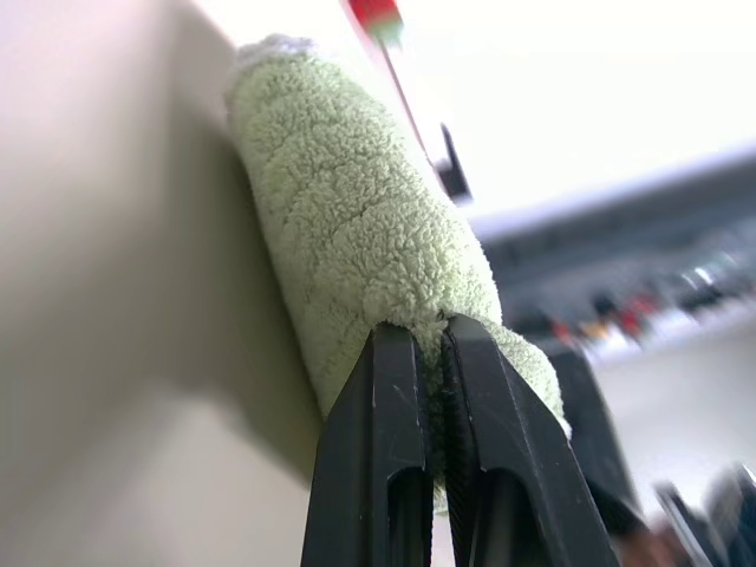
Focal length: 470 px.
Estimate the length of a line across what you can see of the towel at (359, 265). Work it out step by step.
Actual size ≈ 4.7 cm
Edge pixels: (287, 308), (456, 209)
Size in the image = √((456 − 287)² + (308 − 209)²) = 196 px
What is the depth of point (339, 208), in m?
0.106
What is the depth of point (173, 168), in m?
0.100
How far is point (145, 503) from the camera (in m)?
0.071
